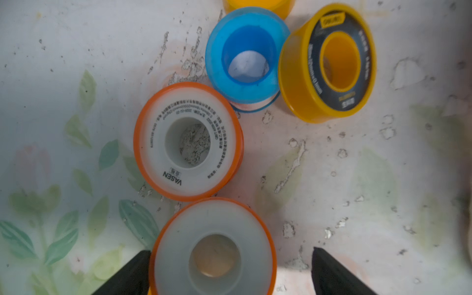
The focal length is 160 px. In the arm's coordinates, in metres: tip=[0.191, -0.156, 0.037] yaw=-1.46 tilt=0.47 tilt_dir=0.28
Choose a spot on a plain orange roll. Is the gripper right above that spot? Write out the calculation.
Plain orange roll: at (213, 253)
Going straight down, the gripper lands at: (234, 228)
Gap right in the image ≈ -0.016 m
Gap up in the image ≈ -0.018 m
Image right, in the arm's axes = (cos(yaw), sin(yaw)) = (cos(-1.46), sin(-1.46)) = (0.111, -0.994)
Image up, in the arm's axes = (-sin(yaw), cos(yaw)) = (0.994, 0.111)
Move = gap right × image right + gap up × image up = -0.016 × (0.111, -0.994) + (-0.018) × (0.994, 0.111) = (-0.020, 0.014) m
Goal = tip + move = (0.191, -0.156) + (-0.020, 0.014) = (0.171, -0.142) m
Distance to move = √((-0.020)² + 0.014²) = 0.024 m
Lined up (within 0.02 m)? 0.024 ≥ 0.02, so no
